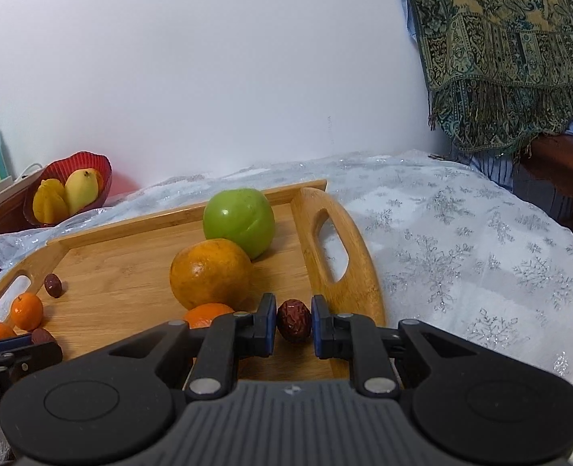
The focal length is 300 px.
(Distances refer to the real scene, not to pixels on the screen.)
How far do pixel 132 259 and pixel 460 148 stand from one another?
0.530 m

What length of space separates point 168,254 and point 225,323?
0.201 metres

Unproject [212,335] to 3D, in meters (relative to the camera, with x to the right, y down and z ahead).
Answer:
(-0.022, 0.030, 0.082)

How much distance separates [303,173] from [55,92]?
0.659 metres

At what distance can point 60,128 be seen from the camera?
1.845ft

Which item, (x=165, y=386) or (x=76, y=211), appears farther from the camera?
(x=76, y=211)

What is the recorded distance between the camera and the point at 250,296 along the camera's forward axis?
0.659ft

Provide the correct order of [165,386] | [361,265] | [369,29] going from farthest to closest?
[369,29]
[361,265]
[165,386]

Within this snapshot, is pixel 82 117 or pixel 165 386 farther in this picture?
pixel 82 117

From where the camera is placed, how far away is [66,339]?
181 millimetres

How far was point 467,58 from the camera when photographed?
0.403 meters

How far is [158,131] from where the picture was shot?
596mm

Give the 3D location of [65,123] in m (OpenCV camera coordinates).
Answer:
(-0.554, -0.269, 0.558)

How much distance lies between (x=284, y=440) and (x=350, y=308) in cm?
11.6

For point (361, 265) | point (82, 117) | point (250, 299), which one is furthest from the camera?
point (82, 117)

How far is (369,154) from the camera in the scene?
55.4cm

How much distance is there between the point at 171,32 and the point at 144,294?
560 mm

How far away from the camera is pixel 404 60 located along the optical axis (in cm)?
53.9

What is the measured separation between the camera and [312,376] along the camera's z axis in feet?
0.457

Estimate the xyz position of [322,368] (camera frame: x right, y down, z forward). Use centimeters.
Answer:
(1.8, 7.0, 14.3)

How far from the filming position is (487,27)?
38.3 cm

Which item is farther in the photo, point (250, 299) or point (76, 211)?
point (76, 211)

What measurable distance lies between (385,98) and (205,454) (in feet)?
2.217
